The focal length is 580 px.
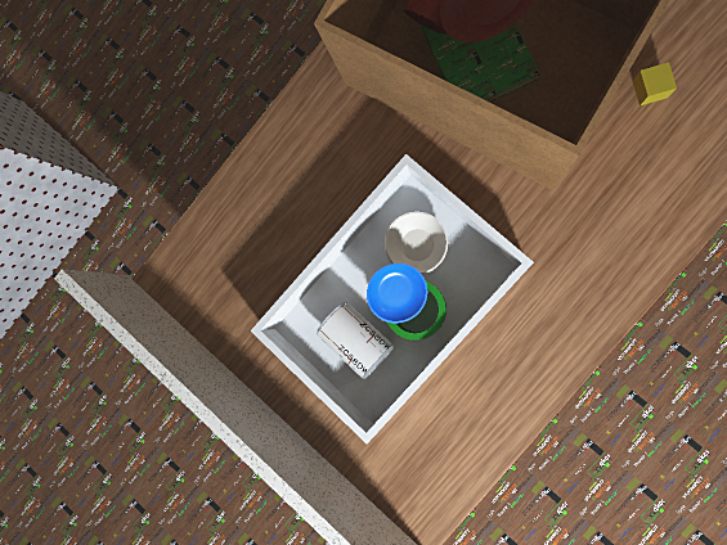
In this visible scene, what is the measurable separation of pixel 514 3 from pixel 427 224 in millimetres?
349

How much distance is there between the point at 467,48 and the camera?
0.953 metres

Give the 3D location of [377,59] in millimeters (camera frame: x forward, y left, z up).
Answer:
(797, -20, 294)

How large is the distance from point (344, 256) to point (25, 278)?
1.232 meters

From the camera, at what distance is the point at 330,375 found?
984 millimetres

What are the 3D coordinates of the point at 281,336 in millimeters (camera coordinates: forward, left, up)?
(998, 143, -111)

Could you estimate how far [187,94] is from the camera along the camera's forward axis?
1.785m

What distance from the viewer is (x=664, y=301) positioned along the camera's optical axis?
1.515 meters

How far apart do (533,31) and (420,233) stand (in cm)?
38.4

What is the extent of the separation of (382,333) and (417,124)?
363 millimetres

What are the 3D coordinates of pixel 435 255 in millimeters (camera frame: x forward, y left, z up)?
(956, -120, 29)

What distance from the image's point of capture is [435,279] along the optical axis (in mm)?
964

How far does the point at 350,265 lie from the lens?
99.0 centimetres

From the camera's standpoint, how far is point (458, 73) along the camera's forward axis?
3.128 feet

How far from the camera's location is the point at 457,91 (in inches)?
29.83

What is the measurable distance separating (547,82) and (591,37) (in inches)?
3.91

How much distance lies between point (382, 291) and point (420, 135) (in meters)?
0.281

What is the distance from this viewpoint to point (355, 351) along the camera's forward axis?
0.905 m
